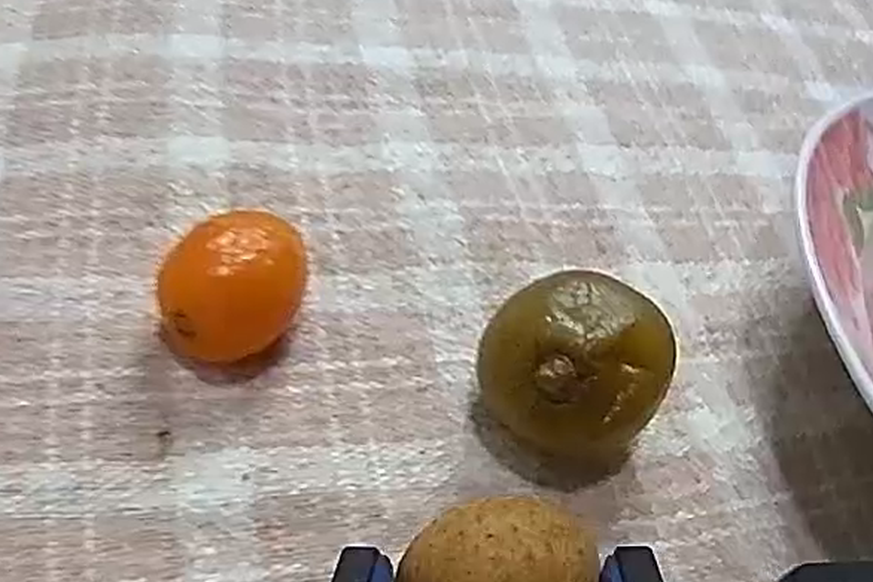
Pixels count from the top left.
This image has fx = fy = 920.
Q1. On which side should I place a label so it sits over the tiny orange fruit at [237, 274], left or right?
A1. left

Q2. Tapping the tiny orange fruit at [237, 274] on its left side as the camera sees it: will that move the tiny orange fruit at [237, 274] away from the small brown fruit at [502, 576]?
A2. no

